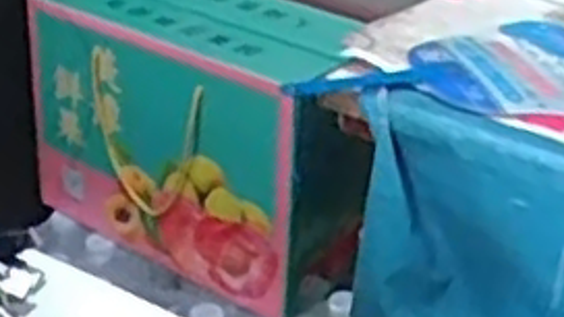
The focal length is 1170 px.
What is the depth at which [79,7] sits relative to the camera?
3.536ft

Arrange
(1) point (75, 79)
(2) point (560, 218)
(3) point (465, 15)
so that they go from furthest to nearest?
1. (1) point (75, 79)
2. (3) point (465, 15)
3. (2) point (560, 218)

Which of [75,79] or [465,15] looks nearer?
[465,15]

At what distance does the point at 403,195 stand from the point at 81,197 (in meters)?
0.456

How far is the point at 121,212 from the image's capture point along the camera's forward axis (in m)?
1.131

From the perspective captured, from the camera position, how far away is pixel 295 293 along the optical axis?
111.8cm

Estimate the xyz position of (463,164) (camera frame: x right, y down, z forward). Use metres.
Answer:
(0.116, 0.004, 0.761)

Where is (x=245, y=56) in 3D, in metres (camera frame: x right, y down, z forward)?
(-0.031, -0.088, 1.010)

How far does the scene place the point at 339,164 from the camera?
101.1 cm

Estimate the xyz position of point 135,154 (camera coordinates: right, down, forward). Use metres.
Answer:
(-0.137, -0.004, 1.089)

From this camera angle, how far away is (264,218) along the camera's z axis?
1.023m

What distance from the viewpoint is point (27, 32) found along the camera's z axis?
3.703ft

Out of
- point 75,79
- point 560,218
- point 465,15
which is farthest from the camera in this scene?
point 75,79

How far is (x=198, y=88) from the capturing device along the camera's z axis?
1.011m

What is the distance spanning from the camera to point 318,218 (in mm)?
1054

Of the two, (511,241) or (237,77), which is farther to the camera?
(237,77)

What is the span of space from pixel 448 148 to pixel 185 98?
1.070 feet

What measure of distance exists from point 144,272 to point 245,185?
0.621 ft

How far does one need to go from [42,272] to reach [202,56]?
40.7 cm

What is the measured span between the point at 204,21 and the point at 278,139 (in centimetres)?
14.5

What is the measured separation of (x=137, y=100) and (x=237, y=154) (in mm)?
113

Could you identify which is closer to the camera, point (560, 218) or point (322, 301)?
point (560, 218)

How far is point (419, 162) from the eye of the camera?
0.786 m
